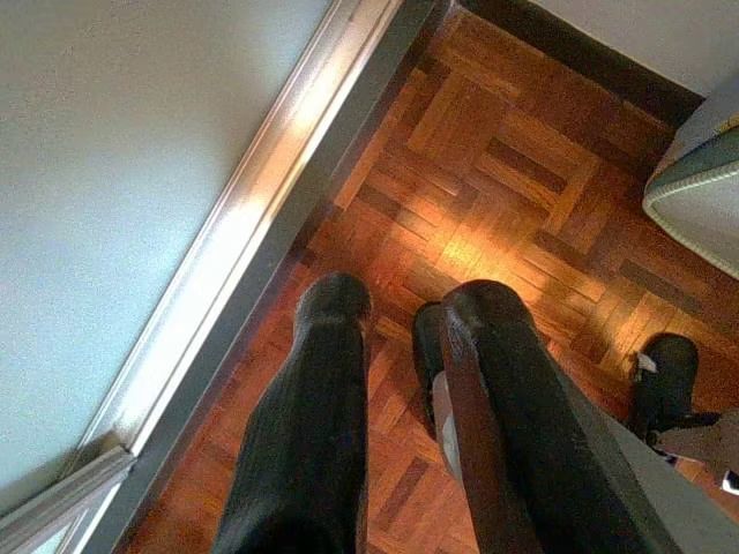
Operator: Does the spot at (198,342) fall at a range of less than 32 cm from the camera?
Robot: no
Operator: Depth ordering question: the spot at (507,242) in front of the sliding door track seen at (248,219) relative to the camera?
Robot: no
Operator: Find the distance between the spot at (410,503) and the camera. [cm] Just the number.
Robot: 67.2
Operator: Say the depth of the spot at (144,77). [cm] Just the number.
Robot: 31.5
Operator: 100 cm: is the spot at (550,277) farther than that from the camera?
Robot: no
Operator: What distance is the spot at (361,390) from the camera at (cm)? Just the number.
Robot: 7.1
